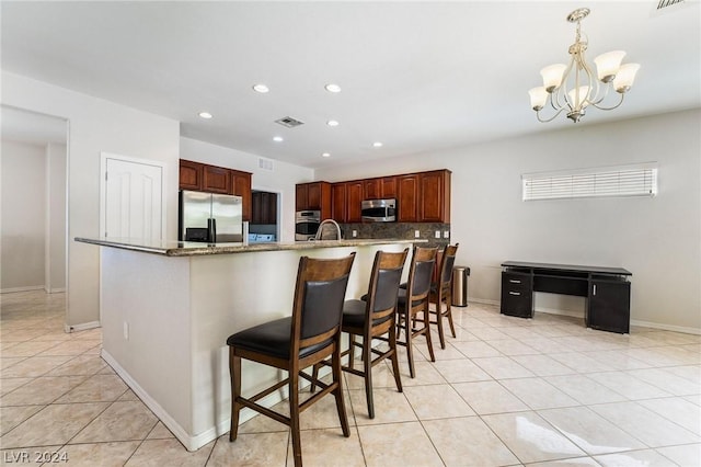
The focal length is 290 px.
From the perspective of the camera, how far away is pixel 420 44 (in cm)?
234

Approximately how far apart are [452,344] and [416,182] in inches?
124

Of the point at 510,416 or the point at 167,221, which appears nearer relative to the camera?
the point at 510,416

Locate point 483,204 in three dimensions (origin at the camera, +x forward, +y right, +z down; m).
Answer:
(5.02, 2.27, -0.49)

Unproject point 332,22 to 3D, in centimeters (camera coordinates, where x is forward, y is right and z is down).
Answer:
(211, -13, -151)

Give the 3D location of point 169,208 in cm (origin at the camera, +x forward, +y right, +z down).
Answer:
(402, -247, -34)

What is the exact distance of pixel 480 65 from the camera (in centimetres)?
263

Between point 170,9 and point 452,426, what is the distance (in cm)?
327

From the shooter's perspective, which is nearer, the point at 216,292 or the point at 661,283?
the point at 216,292

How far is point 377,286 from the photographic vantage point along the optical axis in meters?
1.90

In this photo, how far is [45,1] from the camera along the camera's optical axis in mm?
1965

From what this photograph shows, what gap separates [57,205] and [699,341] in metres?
9.80

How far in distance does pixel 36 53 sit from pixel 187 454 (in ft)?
11.3

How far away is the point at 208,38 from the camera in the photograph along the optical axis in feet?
7.57

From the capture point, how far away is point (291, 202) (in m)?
6.74

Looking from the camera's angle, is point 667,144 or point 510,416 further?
point 667,144

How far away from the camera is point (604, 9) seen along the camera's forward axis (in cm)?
197

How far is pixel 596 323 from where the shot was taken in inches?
145

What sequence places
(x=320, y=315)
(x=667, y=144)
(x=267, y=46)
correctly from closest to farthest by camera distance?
(x=320, y=315) → (x=267, y=46) → (x=667, y=144)

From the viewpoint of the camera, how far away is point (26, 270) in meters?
5.50

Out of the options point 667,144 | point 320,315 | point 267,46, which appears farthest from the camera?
point 667,144

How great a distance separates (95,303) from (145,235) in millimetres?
941

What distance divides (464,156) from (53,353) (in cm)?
591
